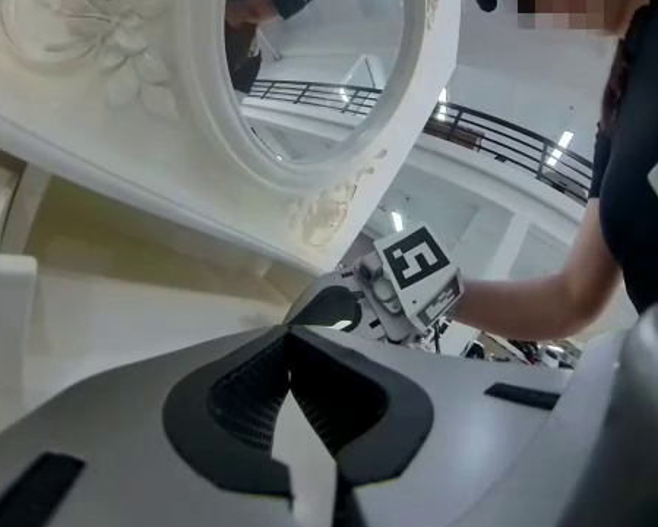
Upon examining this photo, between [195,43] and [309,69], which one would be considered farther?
[309,69]

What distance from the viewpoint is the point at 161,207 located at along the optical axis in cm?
10.6

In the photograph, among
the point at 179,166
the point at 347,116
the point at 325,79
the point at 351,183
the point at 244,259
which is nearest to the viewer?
the point at 179,166

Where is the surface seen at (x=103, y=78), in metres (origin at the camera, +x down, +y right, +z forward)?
(-0.148, -0.184, 0.082)

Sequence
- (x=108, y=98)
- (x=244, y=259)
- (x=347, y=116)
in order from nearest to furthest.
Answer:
(x=108, y=98) < (x=244, y=259) < (x=347, y=116)

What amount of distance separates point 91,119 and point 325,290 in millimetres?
301

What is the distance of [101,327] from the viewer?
0.316 ft

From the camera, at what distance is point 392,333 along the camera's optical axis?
0.225m

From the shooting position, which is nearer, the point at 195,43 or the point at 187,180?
the point at 195,43

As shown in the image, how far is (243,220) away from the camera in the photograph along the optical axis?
1.044 ft

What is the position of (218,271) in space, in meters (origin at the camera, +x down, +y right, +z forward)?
(0.016, -0.162, 0.304)

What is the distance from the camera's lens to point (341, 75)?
397.8 centimetres

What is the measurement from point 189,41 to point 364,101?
467.5 cm

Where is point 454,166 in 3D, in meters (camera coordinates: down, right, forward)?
(-1.151, 1.628, 2.523)

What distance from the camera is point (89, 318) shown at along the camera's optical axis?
0.302ft

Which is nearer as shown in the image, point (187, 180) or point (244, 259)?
point (187, 180)

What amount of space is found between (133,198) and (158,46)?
165 millimetres

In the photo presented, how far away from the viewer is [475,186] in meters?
2.400

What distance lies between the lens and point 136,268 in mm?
165

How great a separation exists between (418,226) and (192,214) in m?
0.214

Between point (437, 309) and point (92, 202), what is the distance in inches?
14.23

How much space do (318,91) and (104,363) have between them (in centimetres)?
581.5

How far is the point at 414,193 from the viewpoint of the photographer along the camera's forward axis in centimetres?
376.6
